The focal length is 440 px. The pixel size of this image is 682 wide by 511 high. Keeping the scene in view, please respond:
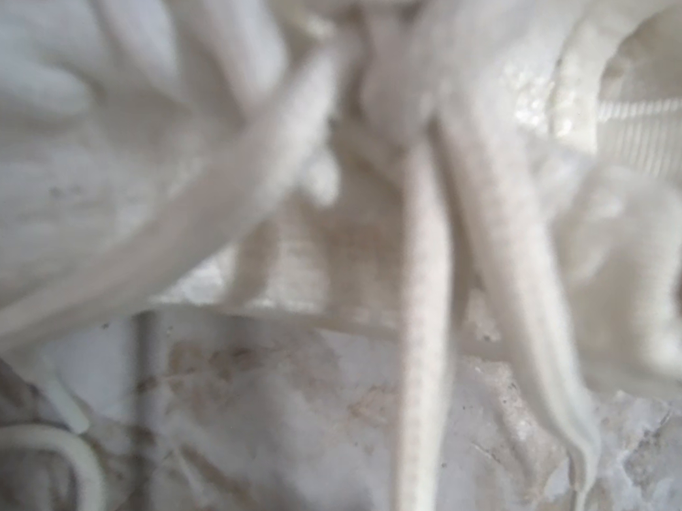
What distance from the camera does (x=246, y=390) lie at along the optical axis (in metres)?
0.096

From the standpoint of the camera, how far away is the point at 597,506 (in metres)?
0.103

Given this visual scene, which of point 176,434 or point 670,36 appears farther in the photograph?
point 176,434

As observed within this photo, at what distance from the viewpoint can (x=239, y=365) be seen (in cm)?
9.6

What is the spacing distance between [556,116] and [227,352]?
2.96 inches

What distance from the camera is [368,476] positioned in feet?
0.321

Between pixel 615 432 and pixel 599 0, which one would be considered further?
pixel 615 432

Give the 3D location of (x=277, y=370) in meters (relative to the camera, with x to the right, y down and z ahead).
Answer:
(-0.014, 0.024, 0.097)

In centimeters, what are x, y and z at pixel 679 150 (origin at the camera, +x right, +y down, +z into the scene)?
(5.3, -1.5, 6.5)

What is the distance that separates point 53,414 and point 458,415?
0.087m

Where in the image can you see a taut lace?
(422, 321)

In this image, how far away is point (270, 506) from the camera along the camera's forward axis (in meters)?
0.096

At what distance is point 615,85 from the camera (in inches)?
2.66

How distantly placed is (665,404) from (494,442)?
4.9 centimetres

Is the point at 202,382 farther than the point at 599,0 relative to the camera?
Yes

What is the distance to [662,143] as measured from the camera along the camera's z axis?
0.066 metres

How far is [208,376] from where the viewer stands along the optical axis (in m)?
0.096

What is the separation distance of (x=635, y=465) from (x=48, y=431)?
0.140 metres
